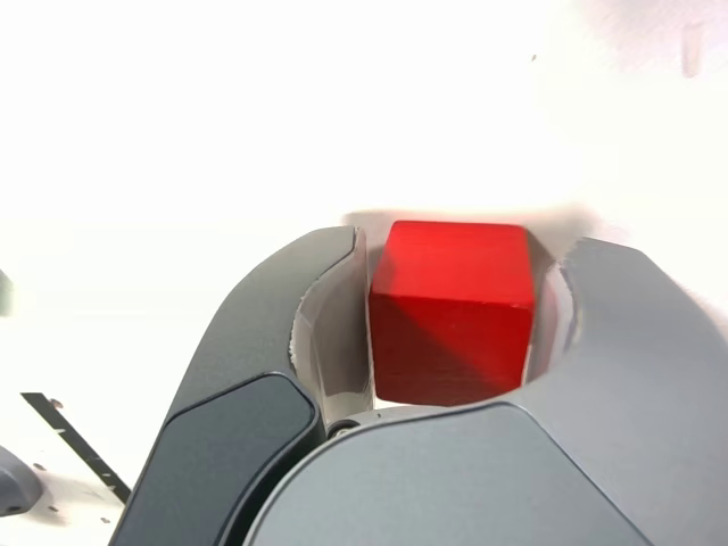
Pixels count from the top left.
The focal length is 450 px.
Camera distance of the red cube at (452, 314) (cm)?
Depth: 10.7 centimeters.
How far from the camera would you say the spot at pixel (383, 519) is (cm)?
Approximately 5.1 centimeters.
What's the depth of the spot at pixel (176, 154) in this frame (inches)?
Approximately 5.9 inches.
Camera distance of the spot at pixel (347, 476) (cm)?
The camera is 5.6 centimeters from the spot at pixel (347, 476).
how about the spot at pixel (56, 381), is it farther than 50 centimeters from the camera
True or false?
false
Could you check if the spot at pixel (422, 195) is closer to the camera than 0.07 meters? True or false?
false
